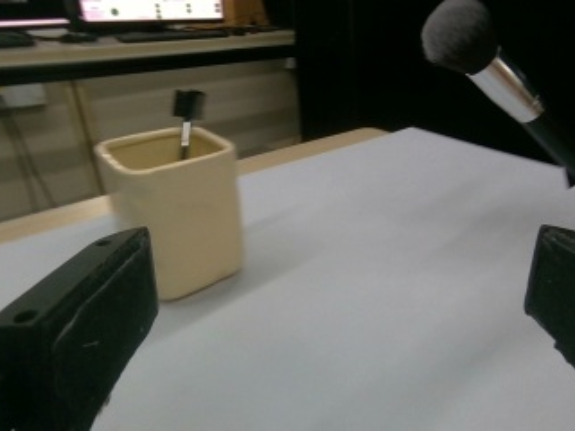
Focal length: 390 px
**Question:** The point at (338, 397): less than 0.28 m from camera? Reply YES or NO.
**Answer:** YES.

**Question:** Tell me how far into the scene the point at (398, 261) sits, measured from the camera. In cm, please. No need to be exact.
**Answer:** About 34 cm.

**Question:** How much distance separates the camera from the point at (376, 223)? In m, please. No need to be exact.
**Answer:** About 0.40 m.

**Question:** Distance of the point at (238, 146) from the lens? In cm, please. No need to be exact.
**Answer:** About 183 cm.

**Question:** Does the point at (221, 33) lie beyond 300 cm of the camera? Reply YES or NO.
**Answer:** NO.

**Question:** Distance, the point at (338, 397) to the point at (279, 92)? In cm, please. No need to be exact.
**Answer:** About 178 cm.

